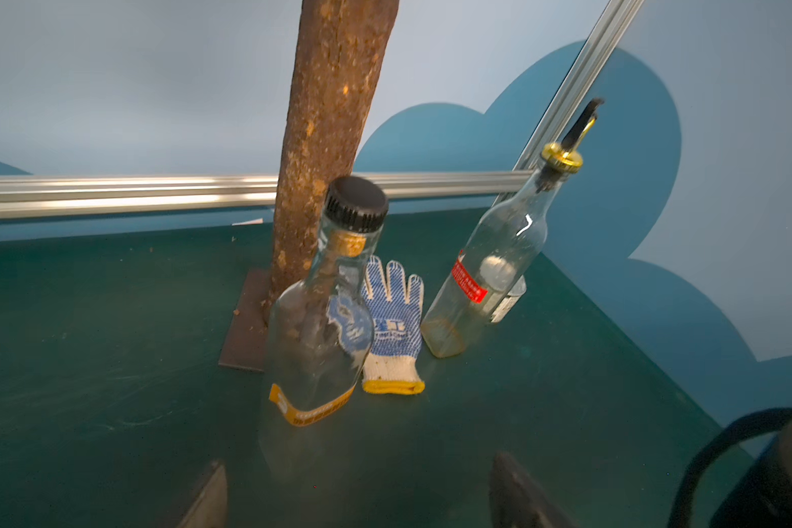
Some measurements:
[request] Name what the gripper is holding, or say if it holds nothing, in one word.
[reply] Nothing
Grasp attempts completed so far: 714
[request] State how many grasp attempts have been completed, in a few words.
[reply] 714 grasp attempts
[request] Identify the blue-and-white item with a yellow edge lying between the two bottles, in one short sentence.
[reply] It is a work glove.
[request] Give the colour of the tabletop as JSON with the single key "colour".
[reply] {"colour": "green"}
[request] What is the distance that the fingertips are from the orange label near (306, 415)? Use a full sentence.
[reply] The gap between the jaw tips and the orange label near (306, 415) is about 5.2 inches.
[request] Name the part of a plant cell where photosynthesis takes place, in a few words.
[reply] The chloroplast
